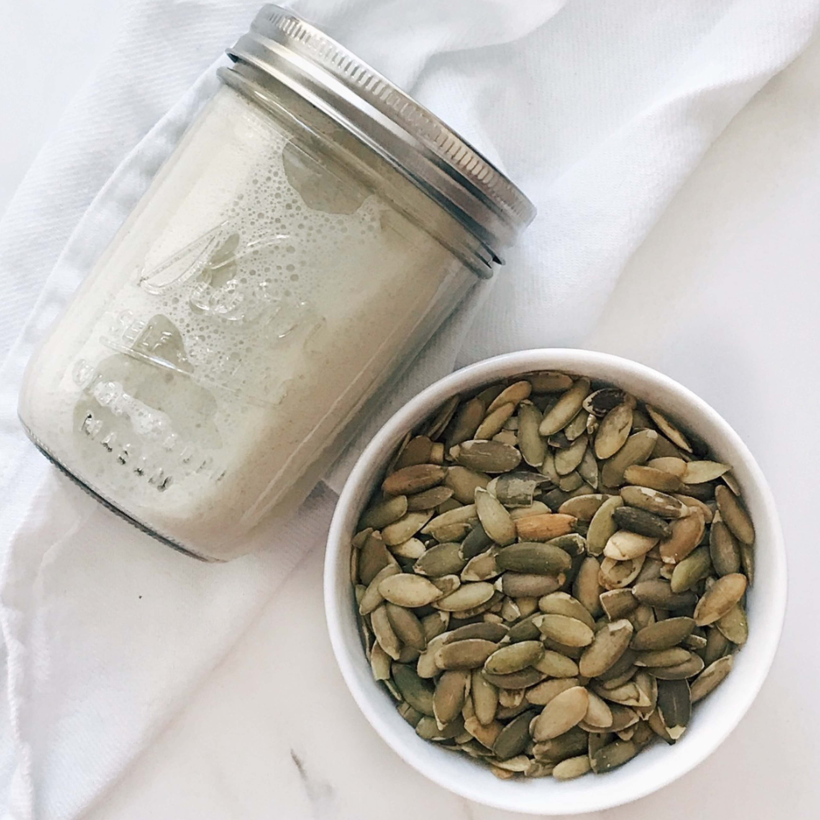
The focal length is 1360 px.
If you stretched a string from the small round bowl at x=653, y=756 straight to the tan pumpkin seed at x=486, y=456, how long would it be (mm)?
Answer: 88 millimetres.
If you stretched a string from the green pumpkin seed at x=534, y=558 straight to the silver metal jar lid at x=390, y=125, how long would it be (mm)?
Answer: 115 millimetres.
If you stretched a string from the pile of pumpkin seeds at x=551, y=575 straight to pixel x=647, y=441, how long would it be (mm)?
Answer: 43 millimetres.
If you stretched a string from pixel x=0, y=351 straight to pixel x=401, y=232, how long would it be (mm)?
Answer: 131 millimetres.
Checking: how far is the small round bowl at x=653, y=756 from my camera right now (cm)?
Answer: 34.9 centimetres.
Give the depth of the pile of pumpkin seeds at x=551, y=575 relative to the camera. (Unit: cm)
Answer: 35.0 centimetres.
